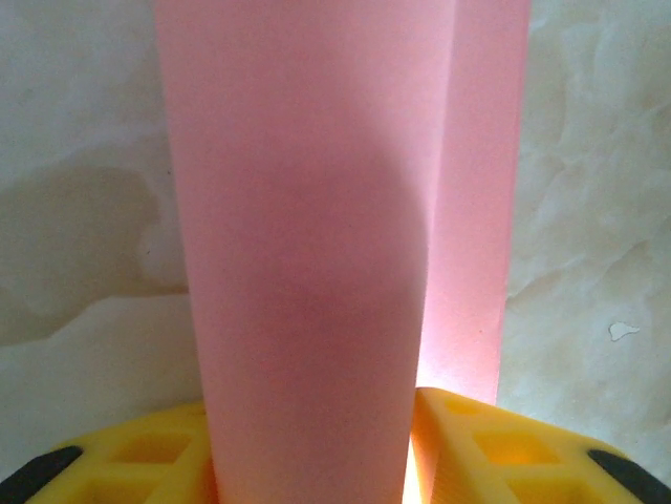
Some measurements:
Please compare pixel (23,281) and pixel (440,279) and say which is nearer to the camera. I'd say pixel (23,281).
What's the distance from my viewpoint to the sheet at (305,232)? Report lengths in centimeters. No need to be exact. The camera is 5 cm from the sheet at (305,232).
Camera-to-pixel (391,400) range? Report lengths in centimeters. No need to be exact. It's roughly 6 cm from the lens.
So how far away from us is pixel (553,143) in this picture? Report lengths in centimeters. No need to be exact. Its depth is about 10 cm.
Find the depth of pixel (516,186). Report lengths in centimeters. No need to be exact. About 10 cm.
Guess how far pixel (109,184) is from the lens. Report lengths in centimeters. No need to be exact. The camera is 7 cm from pixel (109,184).
